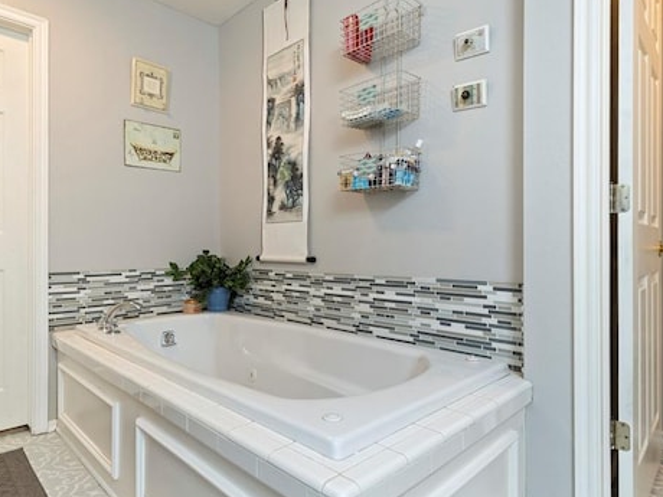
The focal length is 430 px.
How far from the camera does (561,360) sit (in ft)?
4.44

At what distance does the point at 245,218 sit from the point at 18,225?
119 cm

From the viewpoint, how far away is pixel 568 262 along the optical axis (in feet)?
4.38

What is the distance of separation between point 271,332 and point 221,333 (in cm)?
40

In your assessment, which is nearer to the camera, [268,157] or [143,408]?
[143,408]

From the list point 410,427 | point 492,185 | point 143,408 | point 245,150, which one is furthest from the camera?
point 245,150

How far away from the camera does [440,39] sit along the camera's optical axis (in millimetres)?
1697

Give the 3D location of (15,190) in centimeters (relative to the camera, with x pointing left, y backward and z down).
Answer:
(156, -195, -28)

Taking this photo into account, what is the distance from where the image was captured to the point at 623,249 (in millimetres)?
1365

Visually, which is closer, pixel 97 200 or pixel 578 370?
pixel 578 370

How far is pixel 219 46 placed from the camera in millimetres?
2761

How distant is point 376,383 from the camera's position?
169 centimetres

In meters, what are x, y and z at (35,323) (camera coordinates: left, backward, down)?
(1.46, -1.98, 0.37)

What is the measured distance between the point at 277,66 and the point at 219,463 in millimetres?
2038

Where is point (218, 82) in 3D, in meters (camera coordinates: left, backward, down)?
(0.76, -2.76, -1.10)

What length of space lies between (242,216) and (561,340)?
1.82 meters

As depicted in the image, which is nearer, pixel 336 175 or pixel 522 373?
pixel 522 373

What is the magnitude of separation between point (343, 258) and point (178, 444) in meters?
1.13

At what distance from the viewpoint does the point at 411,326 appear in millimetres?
1780

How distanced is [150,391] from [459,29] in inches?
65.3

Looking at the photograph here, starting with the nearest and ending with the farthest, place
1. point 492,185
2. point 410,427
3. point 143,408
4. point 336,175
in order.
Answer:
point 410,427 → point 143,408 → point 492,185 → point 336,175

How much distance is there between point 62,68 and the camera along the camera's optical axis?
2063 millimetres

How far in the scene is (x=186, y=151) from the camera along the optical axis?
260cm
